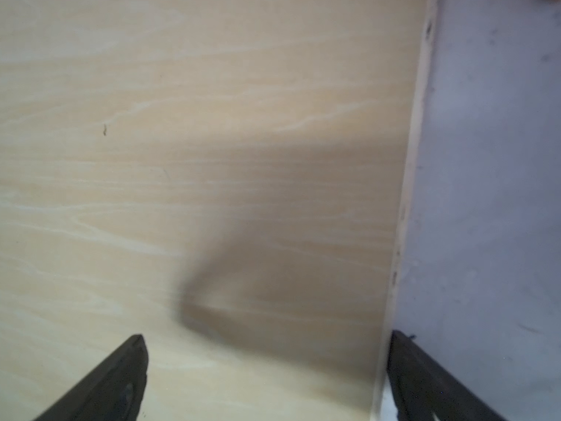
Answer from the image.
Q: Where is the pale plywood board at 201,226 relative to my fingertips, in my own frame? [cm]
A: Roughly 2.7 centimetres left, 3.2 centimetres up and 2.9 centimetres forward.
